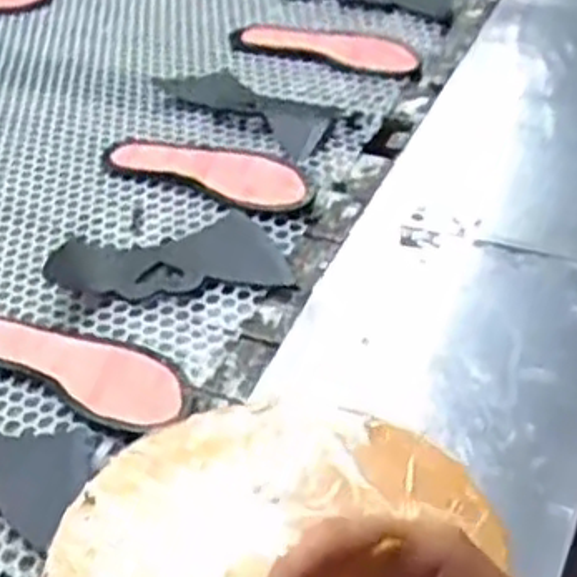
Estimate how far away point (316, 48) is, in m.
1.06
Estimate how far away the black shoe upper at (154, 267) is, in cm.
83.6
